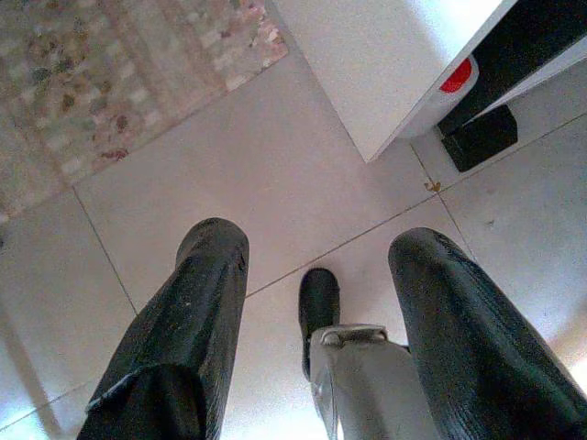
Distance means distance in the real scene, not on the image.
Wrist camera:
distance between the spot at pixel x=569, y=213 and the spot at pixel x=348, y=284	408 millimeters.
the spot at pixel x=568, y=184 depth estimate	657 millimeters.
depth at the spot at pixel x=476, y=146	634 millimeters.
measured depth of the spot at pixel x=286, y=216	672 millimeters.
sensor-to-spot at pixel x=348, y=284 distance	663 millimeters.
